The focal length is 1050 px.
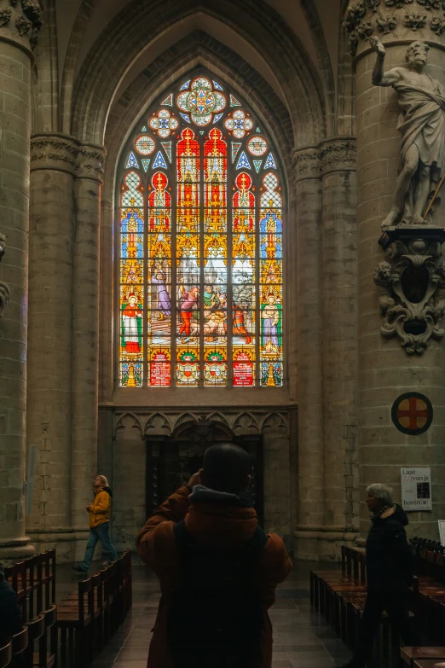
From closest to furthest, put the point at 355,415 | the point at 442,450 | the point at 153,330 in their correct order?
the point at 442,450
the point at 355,415
the point at 153,330

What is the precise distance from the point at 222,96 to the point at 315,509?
11.6 meters

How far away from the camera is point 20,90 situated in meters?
15.5

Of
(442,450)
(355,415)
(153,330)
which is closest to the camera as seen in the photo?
(442,450)

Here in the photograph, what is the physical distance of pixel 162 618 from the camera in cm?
473

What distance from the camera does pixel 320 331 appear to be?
78.8ft

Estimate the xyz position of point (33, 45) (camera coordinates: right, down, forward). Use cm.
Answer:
(-288, -440, 1603)

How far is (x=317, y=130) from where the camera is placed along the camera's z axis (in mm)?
24406

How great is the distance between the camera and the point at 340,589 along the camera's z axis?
12.3m

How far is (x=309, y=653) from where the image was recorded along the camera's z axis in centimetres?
1086

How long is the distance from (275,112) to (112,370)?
7901 millimetres

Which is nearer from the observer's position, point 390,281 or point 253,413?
point 390,281

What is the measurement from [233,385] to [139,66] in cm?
851

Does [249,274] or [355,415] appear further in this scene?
[249,274]

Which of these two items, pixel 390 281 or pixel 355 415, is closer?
pixel 390 281

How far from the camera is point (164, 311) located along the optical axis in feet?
88.8

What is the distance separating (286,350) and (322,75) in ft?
22.7

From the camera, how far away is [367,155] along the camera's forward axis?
15.4 metres

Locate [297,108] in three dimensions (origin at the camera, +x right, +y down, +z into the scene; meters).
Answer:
(1.78, -5.31, 24.78)

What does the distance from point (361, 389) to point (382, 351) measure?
69cm

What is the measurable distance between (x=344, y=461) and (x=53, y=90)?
10.5 metres

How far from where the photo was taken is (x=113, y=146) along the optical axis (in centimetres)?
2702

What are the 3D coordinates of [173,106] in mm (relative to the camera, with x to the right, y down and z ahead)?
(-1313, -6098, 28125)
